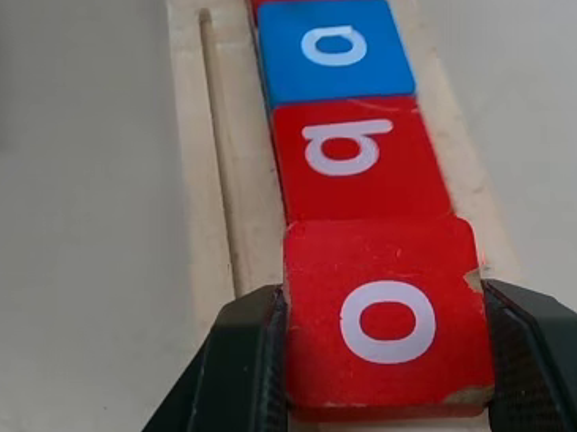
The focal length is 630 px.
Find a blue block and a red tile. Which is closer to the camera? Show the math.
Blue block: at (324, 48), depth ≈ 13.4 cm
Red tile: at (388, 333), depth ≈ 8.9 cm
Compare the depths: 8.9 < 13.4
Answer: red tile
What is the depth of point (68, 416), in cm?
10.1
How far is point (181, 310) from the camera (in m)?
0.112
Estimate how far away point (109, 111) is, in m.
0.135
